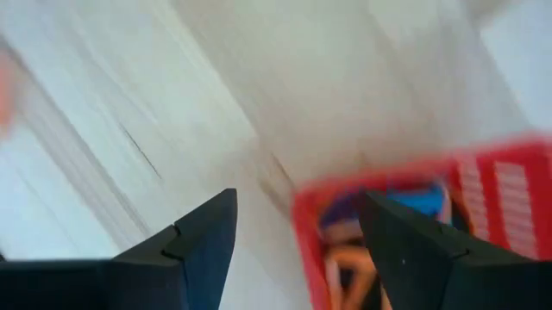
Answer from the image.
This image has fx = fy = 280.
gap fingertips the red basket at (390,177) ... 9.0cm
